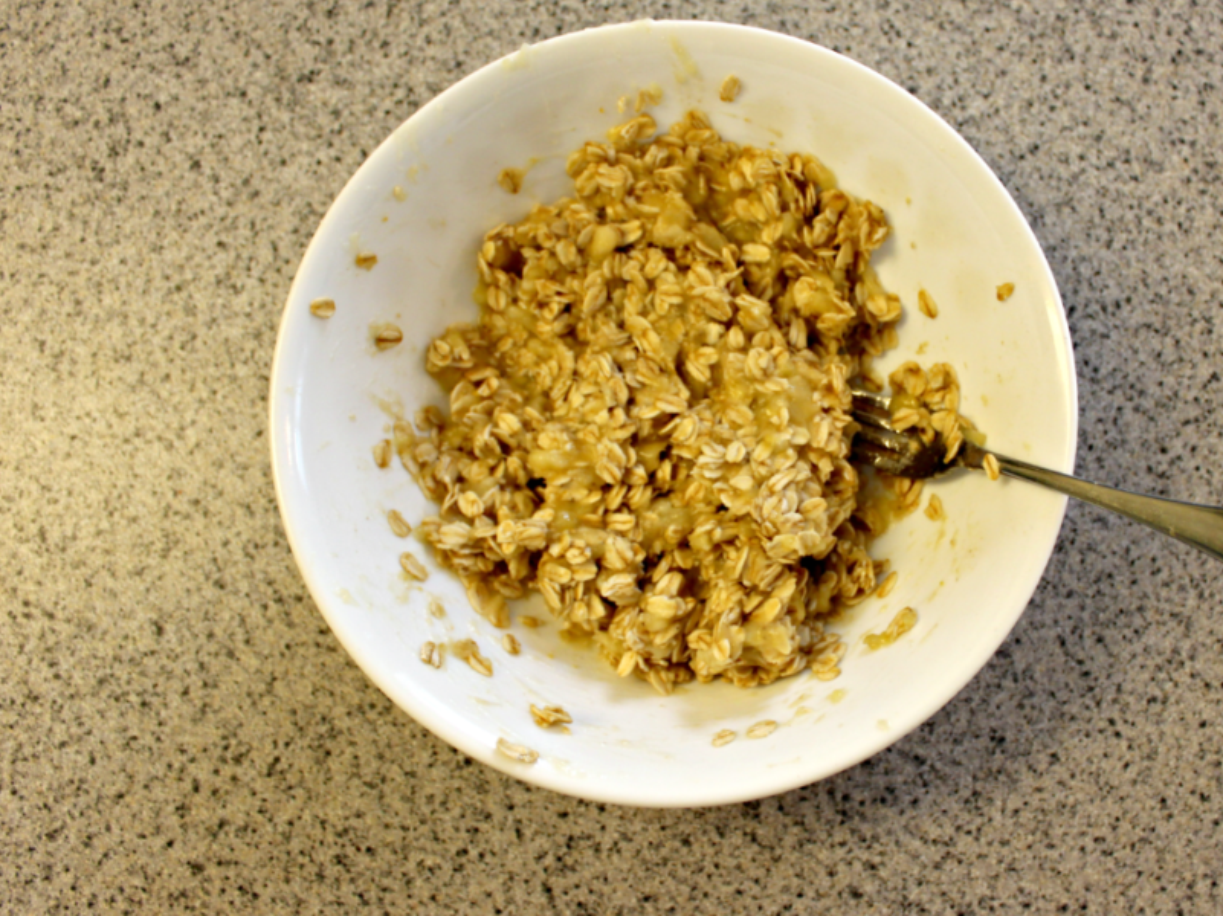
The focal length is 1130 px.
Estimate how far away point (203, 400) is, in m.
0.409
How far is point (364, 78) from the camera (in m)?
0.418
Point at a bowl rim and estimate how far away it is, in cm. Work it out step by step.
Pixel: (556, 776)
Endpoints: (587, 794), (719, 26)
Apparent size = sqrt((719 - 587)^2 + (794 - 26)^2) = 779 px
True size ≈ 22.7 cm
Depth = focal length * true size / apparent size = 1130 * 22.7 / 779 = 32.9 cm
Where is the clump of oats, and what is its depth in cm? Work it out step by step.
Pixel: (671, 406)
Endpoints: (628, 674), (703, 116)
Apparent size = sqrt((703 - 628)^2 + (674 - 116)^2) = 563 px
True size ≈ 18.1 cm
Depth = focal length * true size / apparent size = 1130 * 18.1 / 563 = 36.3 cm
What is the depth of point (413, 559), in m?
0.358
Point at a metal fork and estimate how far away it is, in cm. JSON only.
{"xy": [1202, 525], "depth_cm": 30.1}
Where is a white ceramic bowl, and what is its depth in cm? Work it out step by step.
Pixel: (432, 292)
Endpoints: (271, 391), (1071, 429)
Apparent size = sqrt((1071 - 271)^2 + (429 - 391)^2) = 801 px
True size ≈ 24.5 cm
Depth = focal length * true size / apparent size = 1130 * 24.5 / 801 = 34.6 cm
